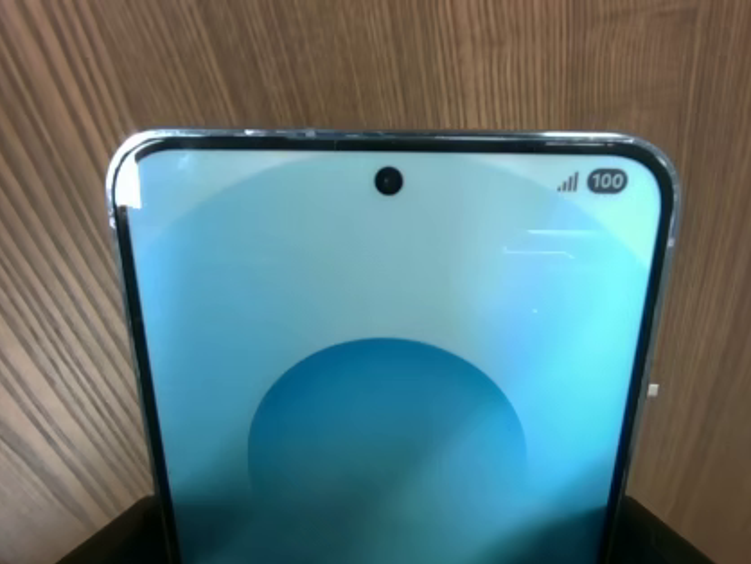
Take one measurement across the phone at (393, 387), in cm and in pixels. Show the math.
Real size ≈ 7.1 cm
Edge pixels: (141, 387), (644, 387)
Size in pixels = 644 - 141 = 503 px
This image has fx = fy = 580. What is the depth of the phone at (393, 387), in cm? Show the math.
Depth = focal length · real size / size in pixels = 580 · 7.1 / 503 = 8.2 cm
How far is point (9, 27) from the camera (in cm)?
20.1
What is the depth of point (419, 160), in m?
0.072
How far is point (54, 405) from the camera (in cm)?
31.1
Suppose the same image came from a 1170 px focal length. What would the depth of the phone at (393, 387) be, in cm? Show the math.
Depth = focal length · real size / size in pixels = 1170 · 7.1 / 503 = 16.5 cm
